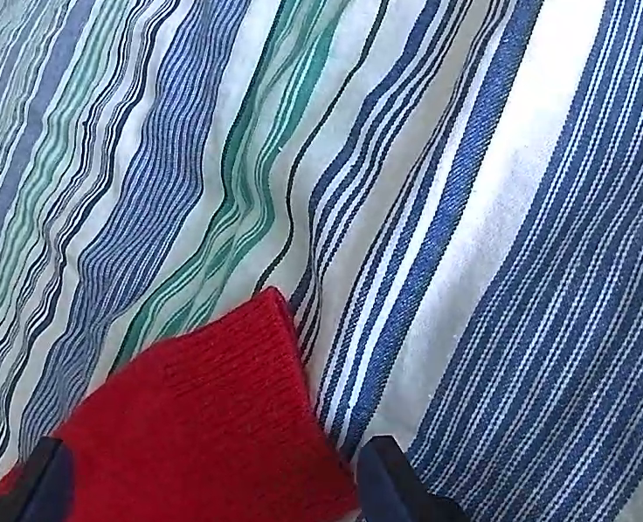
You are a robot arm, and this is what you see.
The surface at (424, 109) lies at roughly 16 centimetres from the camera.
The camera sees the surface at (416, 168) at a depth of 15 centimetres.
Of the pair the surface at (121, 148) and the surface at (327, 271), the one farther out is the surface at (121, 148).
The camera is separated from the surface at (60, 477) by 9 centimetres.
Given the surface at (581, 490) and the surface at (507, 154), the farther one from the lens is the surface at (507, 154).
